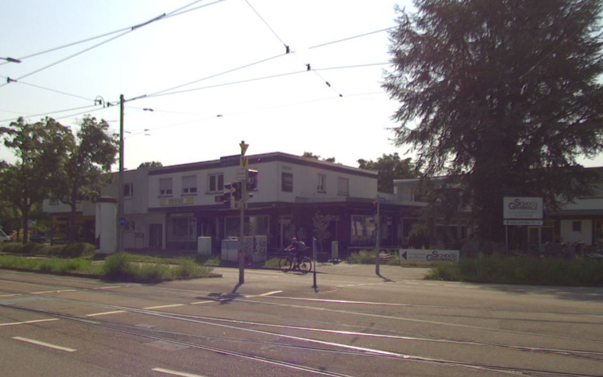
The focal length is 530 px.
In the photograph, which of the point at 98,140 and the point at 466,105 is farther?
the point at 98,140

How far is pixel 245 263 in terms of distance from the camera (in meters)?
28.6

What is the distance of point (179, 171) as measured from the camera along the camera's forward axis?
136 ft

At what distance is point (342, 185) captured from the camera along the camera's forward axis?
42.7 m

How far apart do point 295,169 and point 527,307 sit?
25.7 m

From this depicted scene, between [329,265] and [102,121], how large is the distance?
22702mm

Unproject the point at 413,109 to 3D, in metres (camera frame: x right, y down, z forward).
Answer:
(6.77, -4.66, 33.62)

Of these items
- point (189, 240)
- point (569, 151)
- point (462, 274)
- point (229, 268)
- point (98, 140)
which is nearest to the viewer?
point (462, 274)

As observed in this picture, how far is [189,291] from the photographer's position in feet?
48.6

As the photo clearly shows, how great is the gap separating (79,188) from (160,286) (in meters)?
27.9

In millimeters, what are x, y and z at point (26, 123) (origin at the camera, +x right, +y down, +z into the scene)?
(-23765, -5546, 43794)

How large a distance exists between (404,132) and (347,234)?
25.1 ft

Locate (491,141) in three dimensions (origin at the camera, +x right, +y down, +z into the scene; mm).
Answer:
(10366, -2507, 30663)

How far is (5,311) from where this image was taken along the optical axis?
408 inches

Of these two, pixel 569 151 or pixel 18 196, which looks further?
pixel 18 196

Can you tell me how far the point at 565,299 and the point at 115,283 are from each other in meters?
13.5

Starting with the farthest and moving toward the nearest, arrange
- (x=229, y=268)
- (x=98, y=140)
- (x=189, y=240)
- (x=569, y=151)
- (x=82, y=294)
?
(x=189, y=240) → (x=98, y=140) → (x=569, y=151) → (x=229, y=268) → (x=82, y=294)

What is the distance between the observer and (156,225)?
45.8 metres

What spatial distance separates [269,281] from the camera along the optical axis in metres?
18.9

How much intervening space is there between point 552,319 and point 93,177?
37.4 metres

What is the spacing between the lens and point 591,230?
46.1 meters

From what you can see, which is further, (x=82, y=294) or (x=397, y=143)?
(x=397, y=143)

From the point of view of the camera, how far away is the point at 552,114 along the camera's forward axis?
34.3 metres
